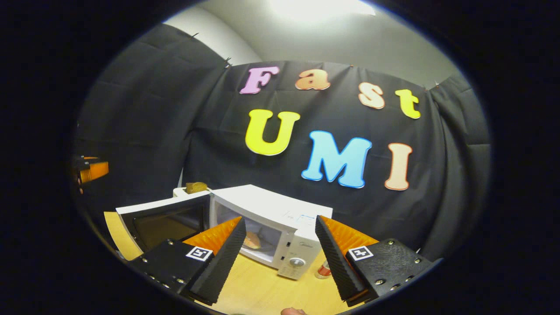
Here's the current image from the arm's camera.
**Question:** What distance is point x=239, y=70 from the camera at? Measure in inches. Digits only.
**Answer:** 39.6

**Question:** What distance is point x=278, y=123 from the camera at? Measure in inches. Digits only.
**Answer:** 32.5

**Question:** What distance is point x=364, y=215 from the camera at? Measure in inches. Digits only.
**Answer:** 23.9

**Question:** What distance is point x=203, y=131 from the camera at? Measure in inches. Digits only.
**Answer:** 39.6

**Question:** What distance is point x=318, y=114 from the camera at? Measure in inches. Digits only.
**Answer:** 29.7

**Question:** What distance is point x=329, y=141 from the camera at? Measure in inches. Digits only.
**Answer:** 28.3

